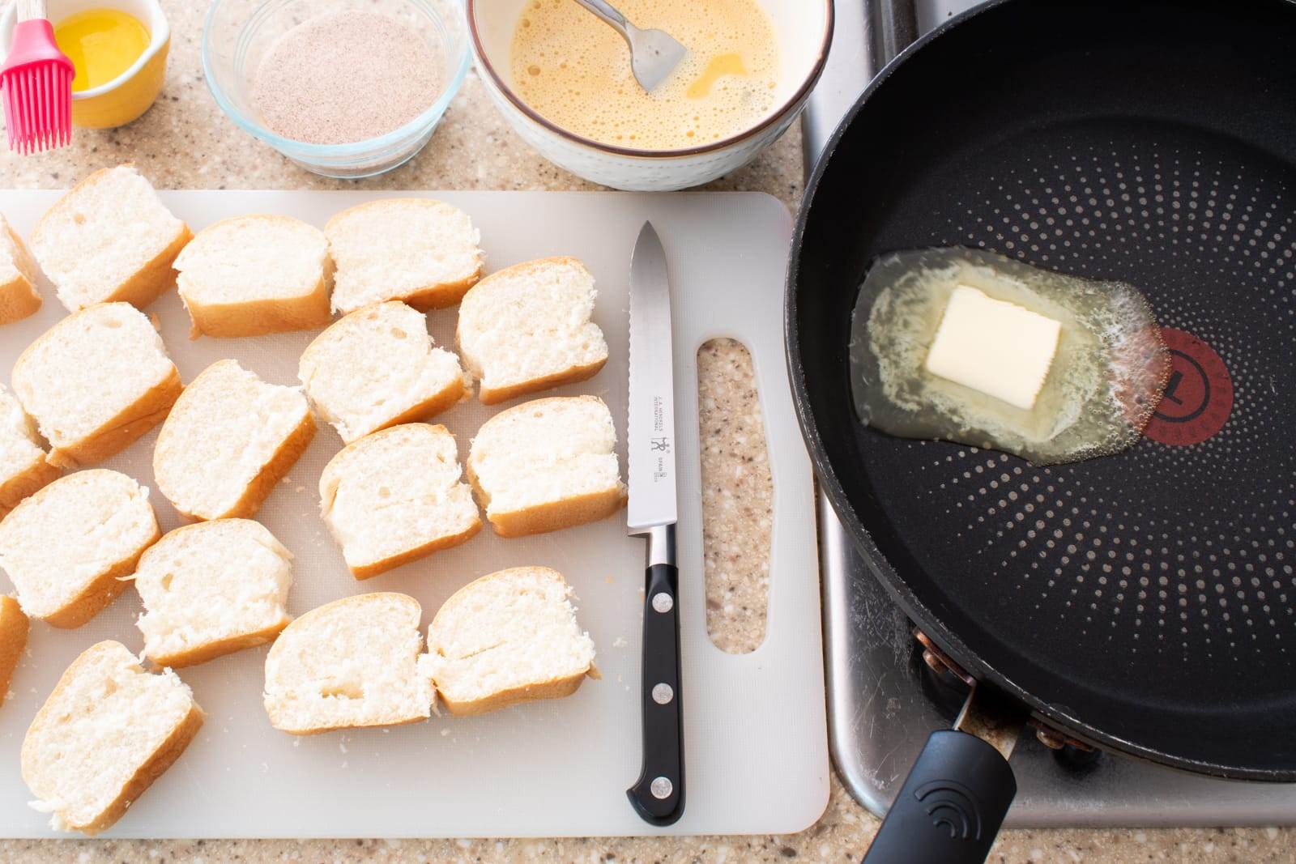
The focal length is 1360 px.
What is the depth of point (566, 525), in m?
0.538
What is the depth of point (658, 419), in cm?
54.2
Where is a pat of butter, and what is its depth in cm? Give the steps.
Position in the image: (993, 347)
Edge pixels: (940, 325), (1047, 369)
Size in the image = √((1047 - 940)² + (369 - 325)²) = 116 px
Physical size ≈ 4.3 cm
Distance = focal length × physical size / size in the image = 1360 × 4.3 / 116 = 50.4 cm
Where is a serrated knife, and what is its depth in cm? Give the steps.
Position in the image: (658, 533)
Edge pixels: (647, 222), (662, 823)
Size in the image = √((662 - 647)² + (823 - 222)²) = 601 px
Physical size ≈ 23.3 cm
Distance = focal length × physical size / size in the image = 1360 × 23.3 / 601 = 52.7 cm
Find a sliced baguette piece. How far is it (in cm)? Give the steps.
Position in the image: (104, 738)
Edge pixels: (47, 811), (166, 671)
Size in the image = √((166 - 47)² + (811 - 671)²) = 184 px
Physical size ≈ 6.7 cm
Distance = focal length × physical size / size in the image = 1360 × 6.7 / 184 = 49.5 cm
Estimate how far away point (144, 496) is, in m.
0.531
